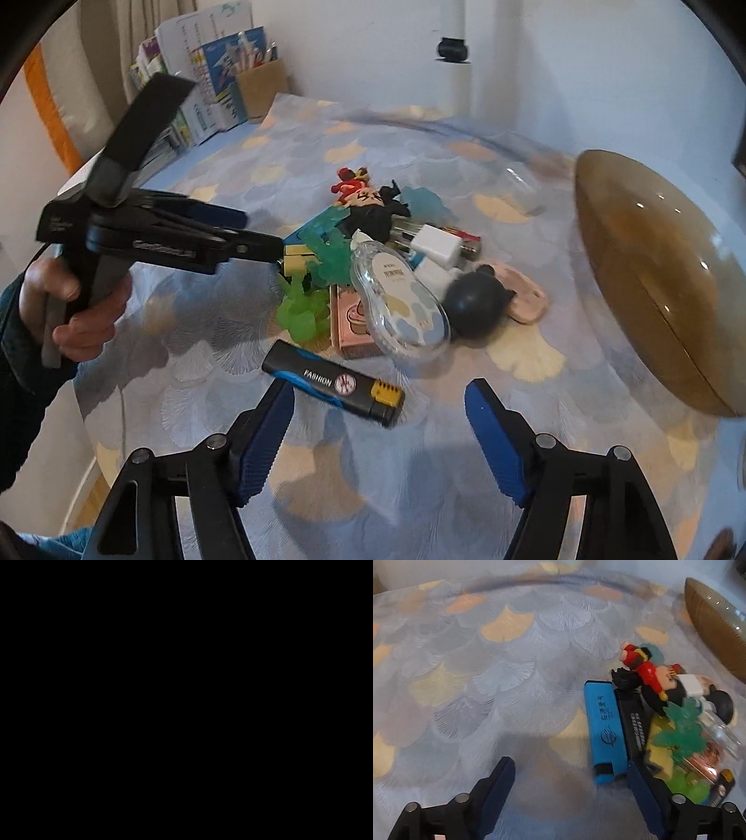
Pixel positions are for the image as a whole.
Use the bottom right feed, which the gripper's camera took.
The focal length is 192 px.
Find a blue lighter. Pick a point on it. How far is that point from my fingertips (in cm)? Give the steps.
Where the fingertips would meet: at (569, 759), depth ≈ 13.1 cm
Blue lighter: at (605, 732), depth ≈ 13.5 cm
Ahead = object depth − fingertip depth = 13.5 − 13.1 = 0.4 cm
Right of the fingertips ≈ 2.5 cm
Down from the fingertips ≈ -1.8 cm
Distance = √(ahead² + right² + down²) = √(0.4² + 2.5² + (-1.8)²) = 3.1 cm
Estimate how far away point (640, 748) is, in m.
0.131
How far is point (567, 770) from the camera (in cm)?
12.8
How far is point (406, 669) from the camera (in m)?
0.144
